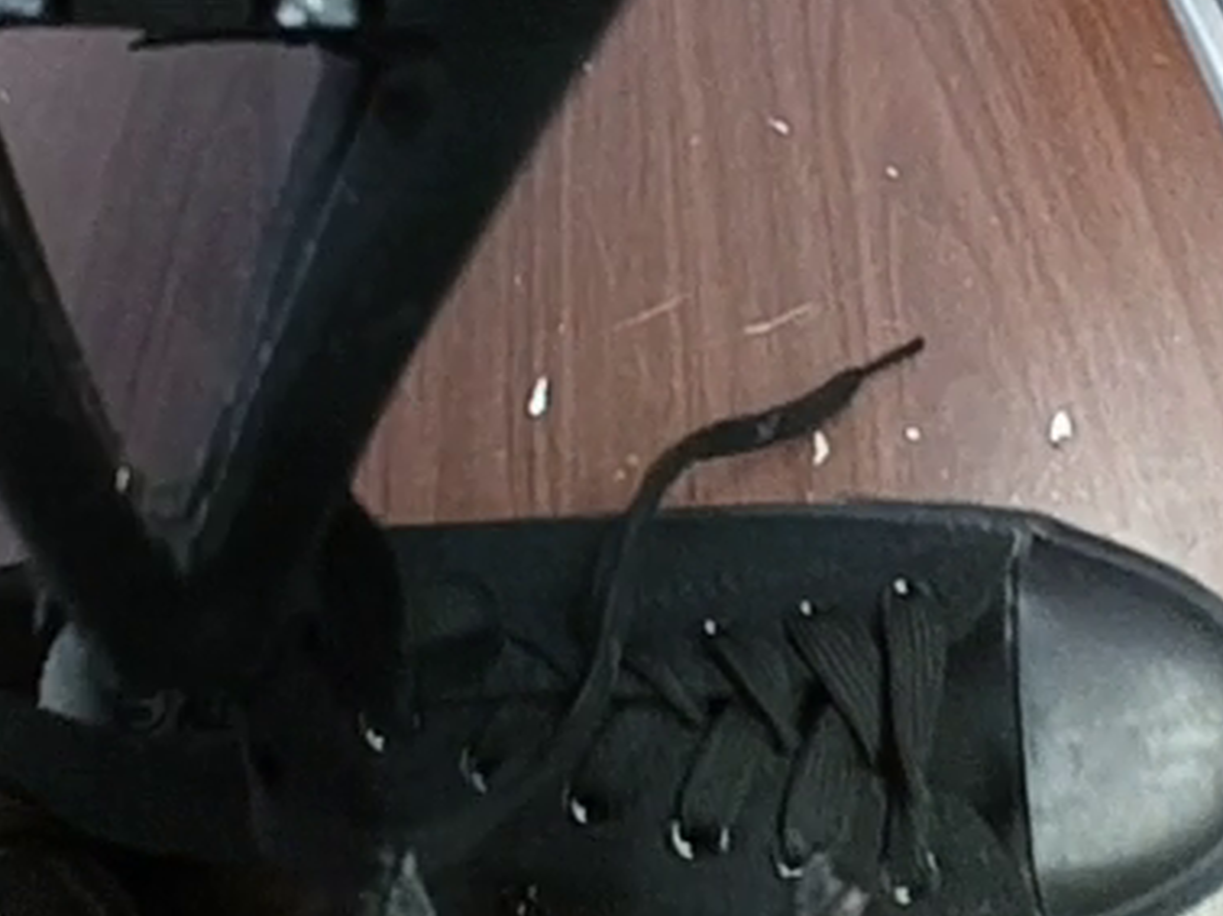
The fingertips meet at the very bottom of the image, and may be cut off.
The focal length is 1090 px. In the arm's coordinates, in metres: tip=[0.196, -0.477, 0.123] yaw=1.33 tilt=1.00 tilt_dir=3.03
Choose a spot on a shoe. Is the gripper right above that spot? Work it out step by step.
Shoe: at (978, 703)
Where the gripper would land: (691, 911)
Offset right in the picture ~ 0.046 m
Offset up in the picture ~ 0.030 m
Picture right, in the arm's axes = (cos(yaw), sin(yaw)) = (cos(1.33), sin(1.33)) = (0.238, 0.971)
Picture up, in the arm's axes = (-sin(yaw), cos(yaw)) = (-0.971, 0.238)
Move = offset right * picture right + offset up * picture up = 0.046 * (0.238, 0.971) + 0.030 * (-0.971, 0.238) = (-0.018, 0.052) m
New position = tip + move = (0.196, -0.477) + (-0.018, 0.052) = (0.178, -0.425) m
Distance to move = sqrt((-0.018)**2 + 0.052**2) = 0.055 m
Lined up (within 0.02 m)? 0.055 >= 0.02, so no
